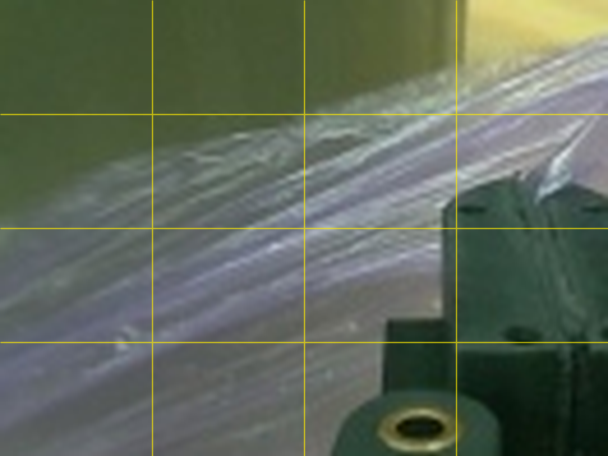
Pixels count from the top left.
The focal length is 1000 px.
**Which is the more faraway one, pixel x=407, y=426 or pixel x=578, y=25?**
Pixel x=578, y=25

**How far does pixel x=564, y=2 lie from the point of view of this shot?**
~41.9 centimetres

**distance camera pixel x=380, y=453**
~6.9 centimetres

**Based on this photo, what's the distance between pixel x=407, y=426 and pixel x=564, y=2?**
~37.9 centimetres

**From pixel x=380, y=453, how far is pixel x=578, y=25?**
~36.6 centimetres

